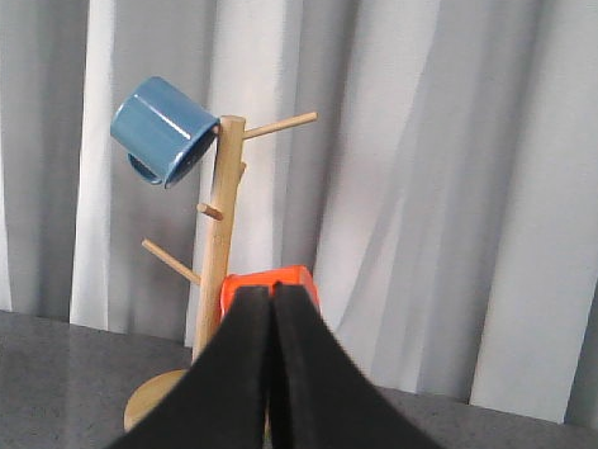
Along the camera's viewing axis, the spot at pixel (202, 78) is 641 mm out.
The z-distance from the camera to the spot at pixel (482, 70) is 584 mm.
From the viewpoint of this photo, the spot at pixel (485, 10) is 560 mm away.
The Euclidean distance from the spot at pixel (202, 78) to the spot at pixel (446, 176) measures 268 mm.
